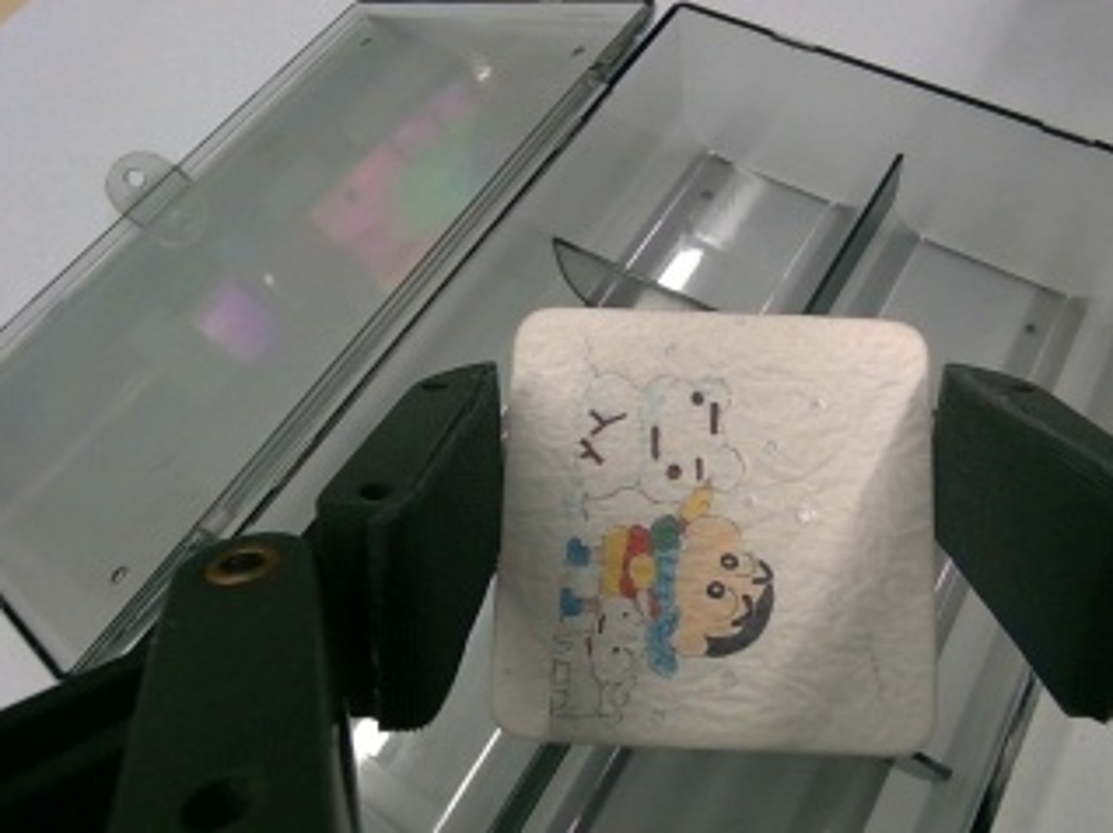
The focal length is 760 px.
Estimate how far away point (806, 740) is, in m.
0.084
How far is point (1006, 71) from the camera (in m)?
0.222
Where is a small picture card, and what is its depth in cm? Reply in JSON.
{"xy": [712, 582], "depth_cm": 8.6}
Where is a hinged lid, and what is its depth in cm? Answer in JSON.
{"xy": [131, 418], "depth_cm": 18.9}
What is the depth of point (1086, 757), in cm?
14.5
